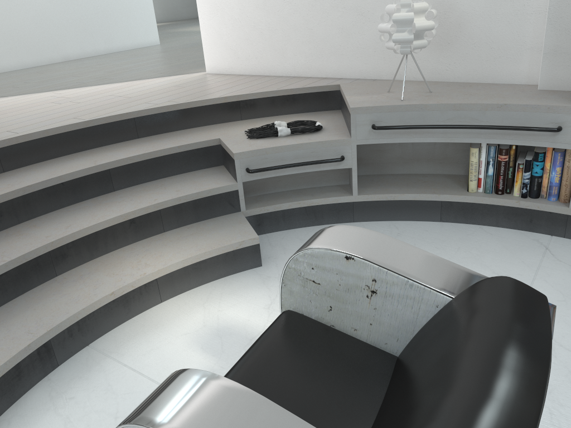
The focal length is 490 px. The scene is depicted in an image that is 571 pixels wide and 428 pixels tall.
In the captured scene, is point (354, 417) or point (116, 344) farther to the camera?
point (116, 344)

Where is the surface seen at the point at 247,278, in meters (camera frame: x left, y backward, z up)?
(0.19, -2.47, -0.40)

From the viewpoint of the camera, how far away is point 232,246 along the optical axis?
8.07 ft

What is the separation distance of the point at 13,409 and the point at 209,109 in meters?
2.04

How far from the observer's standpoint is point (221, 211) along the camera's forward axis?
9.05 ft

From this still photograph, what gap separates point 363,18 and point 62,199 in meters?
2.17

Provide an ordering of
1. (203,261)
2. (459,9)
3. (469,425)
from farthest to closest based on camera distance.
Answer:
(459,9) → (203,261) → (469,425)

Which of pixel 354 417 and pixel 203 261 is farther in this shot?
pixel 203 261

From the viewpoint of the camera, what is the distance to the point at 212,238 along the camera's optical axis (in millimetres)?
2526

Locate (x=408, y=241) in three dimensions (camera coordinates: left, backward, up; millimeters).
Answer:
(-669, -2690, -228)

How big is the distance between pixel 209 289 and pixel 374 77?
187 centimetres

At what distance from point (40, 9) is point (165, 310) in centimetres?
499

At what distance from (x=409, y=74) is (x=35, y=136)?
2.30m

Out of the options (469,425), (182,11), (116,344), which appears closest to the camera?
(469,425)

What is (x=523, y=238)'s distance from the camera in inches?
103

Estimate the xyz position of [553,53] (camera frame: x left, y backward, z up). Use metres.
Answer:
(-1.41, -2.61, 0.77)

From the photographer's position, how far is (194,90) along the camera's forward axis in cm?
353

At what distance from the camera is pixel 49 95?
3862 mm

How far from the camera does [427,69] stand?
3.15 m

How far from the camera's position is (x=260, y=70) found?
3.90 metres

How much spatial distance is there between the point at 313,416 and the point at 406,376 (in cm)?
24

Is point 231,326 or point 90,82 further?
point 90,82

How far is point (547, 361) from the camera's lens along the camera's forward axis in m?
0.86
